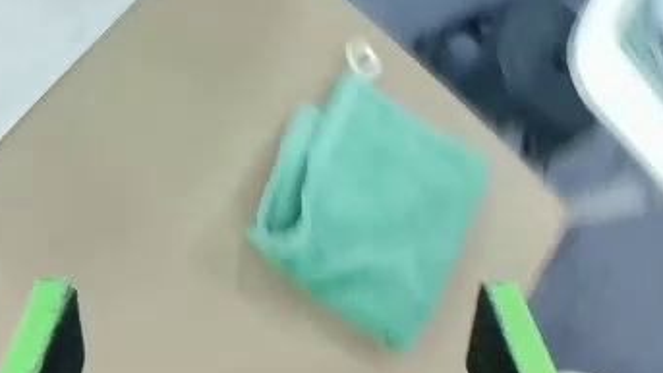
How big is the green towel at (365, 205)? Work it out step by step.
True span ~ 18.0 cm
Opposite edges: (281, 149), (453, 264)
Span in pixels = sqrt((453 - 281)**2 + (264 - 149)**2) = 207 px
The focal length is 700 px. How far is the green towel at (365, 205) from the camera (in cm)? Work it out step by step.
Depth = focal length * true span / span in pixels = 700 * 18.0 / 207 = 60.9 cm
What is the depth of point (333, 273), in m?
0.535
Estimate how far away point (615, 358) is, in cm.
169.2
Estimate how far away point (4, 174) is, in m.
0.524
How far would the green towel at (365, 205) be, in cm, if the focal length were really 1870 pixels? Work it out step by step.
Depth = focal length * true span / span in pixels = 1870 * 18.0 / 207 = 162.6 cm
